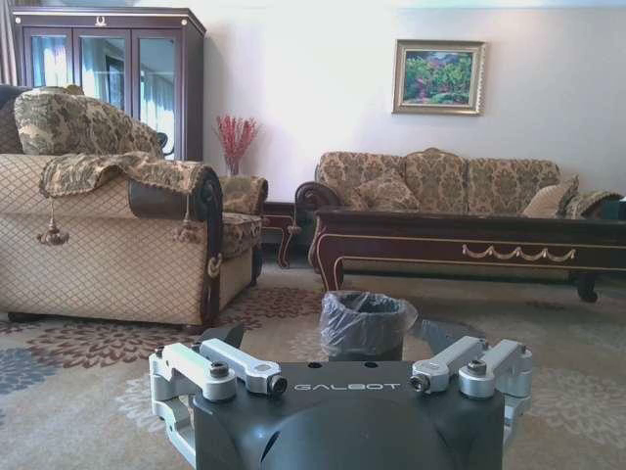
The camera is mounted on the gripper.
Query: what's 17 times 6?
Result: 102
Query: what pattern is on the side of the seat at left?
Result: It has a diamond lattice pattern on beige fabric.
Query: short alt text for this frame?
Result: Robot gripper in a traditional living room
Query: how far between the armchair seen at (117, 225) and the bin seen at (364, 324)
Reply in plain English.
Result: The distance separating the armchair seen at (117, 225) and the bin seen at (364, 324) is roughly 102 centimetres.
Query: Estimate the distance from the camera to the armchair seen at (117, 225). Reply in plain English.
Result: By my estimate, the armchair seen at (117, 225) is 146 centimetres from the camera.
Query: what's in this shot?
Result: A gripper in the foreground faces a lined trash bin on a patterned carpet, with ornate sofas, a dark wood table, a cabinet and a framed painting behind it.
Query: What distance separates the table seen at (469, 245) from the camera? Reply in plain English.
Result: The depth of the table seen at (469, 245) is 160 centimetres.
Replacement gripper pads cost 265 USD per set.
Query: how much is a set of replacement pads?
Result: 265 USD
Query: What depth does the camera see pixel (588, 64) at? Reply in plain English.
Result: The camera is separated from pixel (588, 64) by 340 centimetres.
